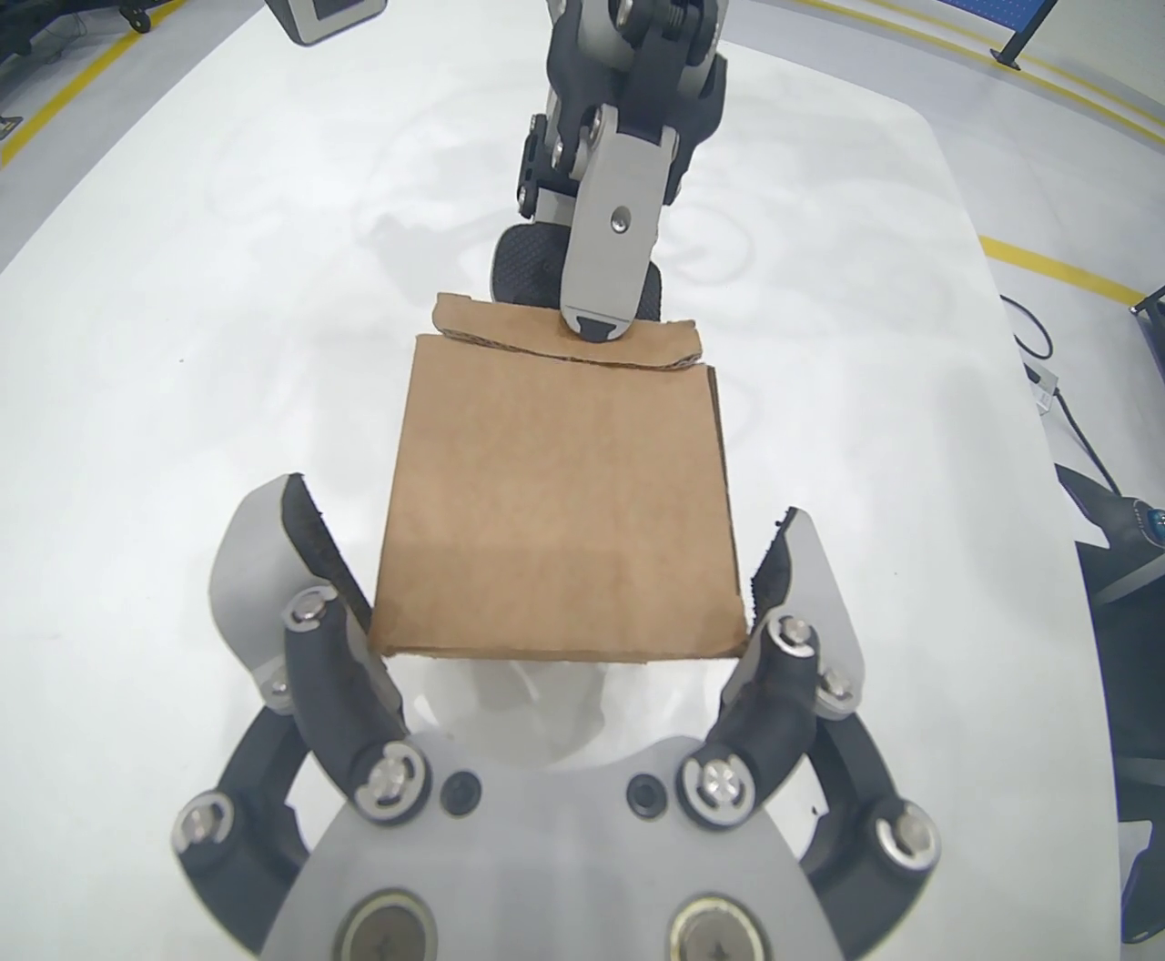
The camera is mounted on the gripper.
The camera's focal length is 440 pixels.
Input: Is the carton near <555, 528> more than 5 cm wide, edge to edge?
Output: yes
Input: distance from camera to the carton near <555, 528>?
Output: 97 mm
